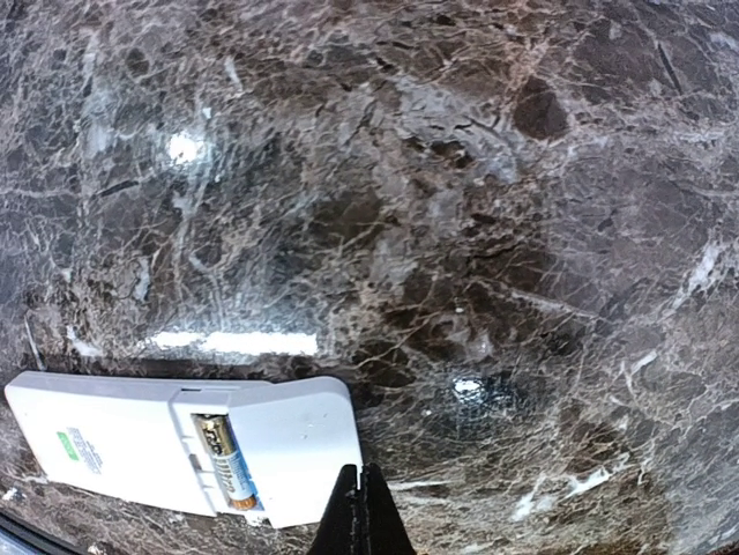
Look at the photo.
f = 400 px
1. Depth of pixel column 478, row 29 from the viewer, in cm?
8.7
2. From this vantage point, how far off is pixel column 426, row 334, in cm?
11.2
3. Estimate how far pixel column 478, row 29 lies from pixel column 40, row 461 in the physical scene. (in cm)
24.3
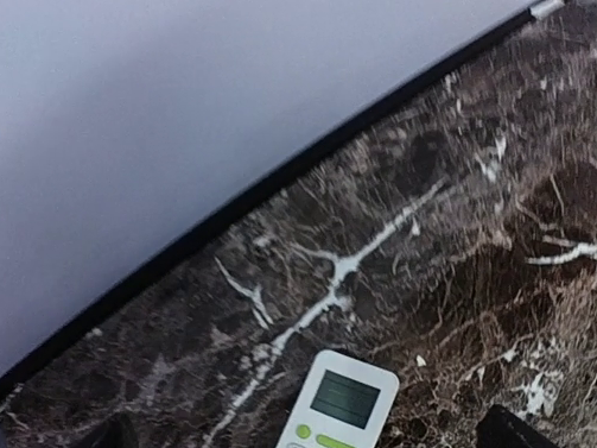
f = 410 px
4. Depth of pixel column 36, row 183 from the viewer, in cm?
23.2
5. From this vantage point, how far off is pixel column 107, row 6, in cm?
18.5
6. Estimate how far pixel column 170, row 290 lies from pixel column 362, row 27 in the physical scene. (in cm)
26.0
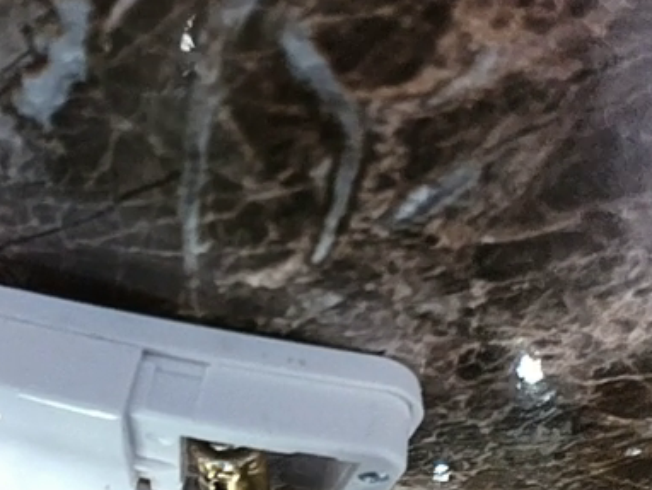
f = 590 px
7. Depth of pixel column 622, row 101 from the viewer, in cm?
4.4
8. From this vantage point, how far off is pixel column 130, row 258, in cm?
6.4
9. Estimate how far pixel column 441, row 130 lies from pixel column 480, row 347 in the physical scene. (in cm)
3.2
